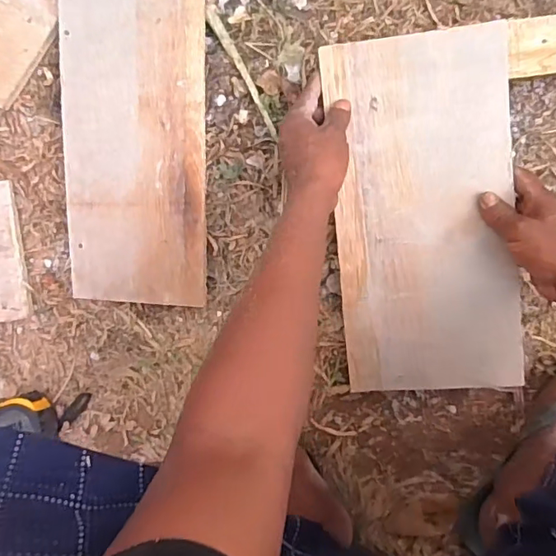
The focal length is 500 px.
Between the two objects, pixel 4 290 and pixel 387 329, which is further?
pixel 4 290

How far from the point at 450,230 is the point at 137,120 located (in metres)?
0.376

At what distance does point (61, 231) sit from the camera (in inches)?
26.18

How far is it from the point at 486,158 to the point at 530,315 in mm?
189

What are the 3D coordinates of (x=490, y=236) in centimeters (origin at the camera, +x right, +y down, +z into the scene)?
(21.8, -4.3, 51.9)

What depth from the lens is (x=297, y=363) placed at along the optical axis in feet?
1.216

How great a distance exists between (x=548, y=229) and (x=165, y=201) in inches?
15.89

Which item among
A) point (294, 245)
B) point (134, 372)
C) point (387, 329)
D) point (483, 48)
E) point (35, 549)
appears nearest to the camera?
point (35, 549)

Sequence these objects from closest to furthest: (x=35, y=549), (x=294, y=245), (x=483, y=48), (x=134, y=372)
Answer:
1. (x=35, y=549)
2. (x=294, y=245)
3. (x=483, y=48)
4. (x=134, y=372)

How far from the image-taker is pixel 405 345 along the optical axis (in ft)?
1.876

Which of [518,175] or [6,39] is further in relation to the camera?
[6,39]

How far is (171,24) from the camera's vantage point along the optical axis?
0.549m

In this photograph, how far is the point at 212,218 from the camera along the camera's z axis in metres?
0.612

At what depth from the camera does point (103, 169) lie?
1.977ft

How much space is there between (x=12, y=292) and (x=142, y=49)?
35.7cm

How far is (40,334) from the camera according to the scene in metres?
0.680

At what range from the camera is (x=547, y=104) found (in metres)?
0.540

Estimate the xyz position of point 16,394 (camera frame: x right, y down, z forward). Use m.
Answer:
(-0.360, 0.159, 0.707)

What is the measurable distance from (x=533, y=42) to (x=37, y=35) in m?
0.570

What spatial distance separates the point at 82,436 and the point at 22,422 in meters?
0.078

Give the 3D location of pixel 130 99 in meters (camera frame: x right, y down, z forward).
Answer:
(-0.174, -0.211, 0.575)

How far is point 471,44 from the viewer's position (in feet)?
1.570

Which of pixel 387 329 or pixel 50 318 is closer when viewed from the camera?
pixel 387 329
